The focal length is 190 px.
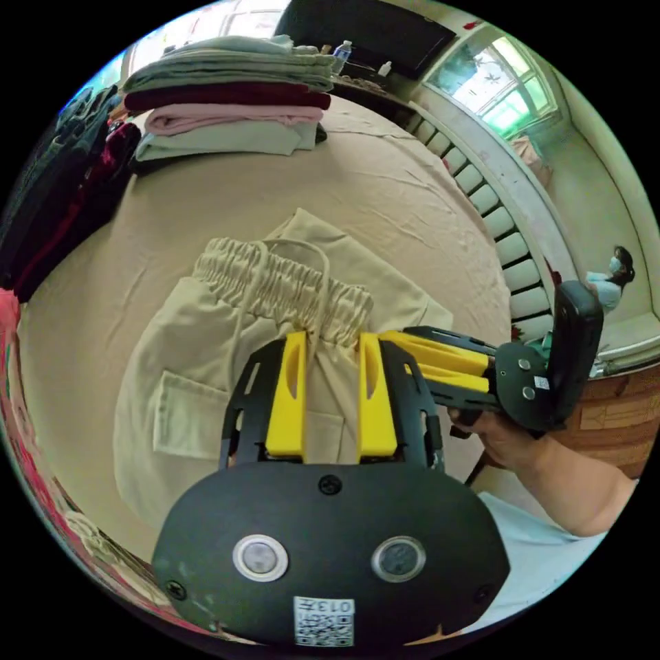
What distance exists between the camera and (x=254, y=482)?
44 mm

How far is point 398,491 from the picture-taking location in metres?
0.042

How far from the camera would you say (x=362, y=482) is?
4.5 cm

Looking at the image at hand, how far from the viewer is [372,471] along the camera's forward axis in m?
0.048

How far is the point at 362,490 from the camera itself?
0.043 meters
